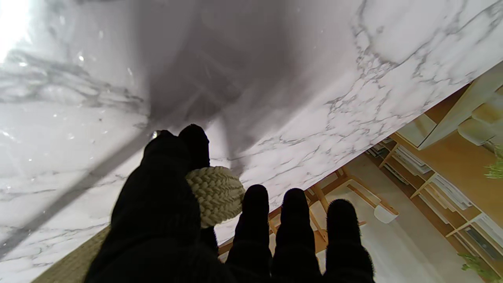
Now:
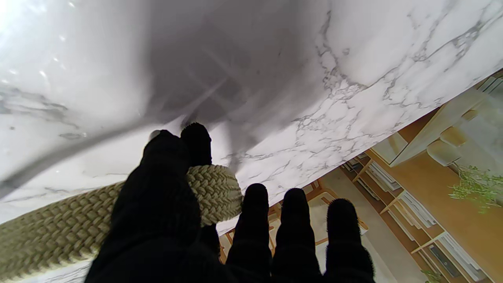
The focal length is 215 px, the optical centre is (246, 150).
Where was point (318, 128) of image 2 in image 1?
[349, 110]
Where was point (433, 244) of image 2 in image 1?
[469, 227]
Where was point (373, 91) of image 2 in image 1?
[404, 69]
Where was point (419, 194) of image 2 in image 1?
[451, 176]
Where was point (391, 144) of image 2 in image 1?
[418, 126]
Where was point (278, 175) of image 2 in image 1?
[307, 161]
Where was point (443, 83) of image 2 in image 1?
[475, 56]
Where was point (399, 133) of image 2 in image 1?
[426, 114]
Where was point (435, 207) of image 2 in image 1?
[471, 189]
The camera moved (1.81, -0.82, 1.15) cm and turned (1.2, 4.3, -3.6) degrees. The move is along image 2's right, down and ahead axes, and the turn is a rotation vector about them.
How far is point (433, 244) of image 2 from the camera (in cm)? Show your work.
In image 1: (469, 227)
Lens distortion: too large to triangulate
Depth by eye ≈ 52.1 cm
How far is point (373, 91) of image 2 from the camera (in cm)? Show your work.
In image 1: (404, 69)
Lens distortion: small
Without the rotation = (404, 69) rotated by (-1.2, -4.3, 3.6) degrees = (384, 87)
Disparity in x = 384 - 373 = 11 px
Pixels from centre = 384 - 246 = 138 px
Depth = (focal length × move right - pixels from centre × move ahead) / disparity = (215 × 1.81 - 138 × 1.15) / 11 = (389.15 - 158.7) / 11 = 230.45 / 11 = 20.9 cm
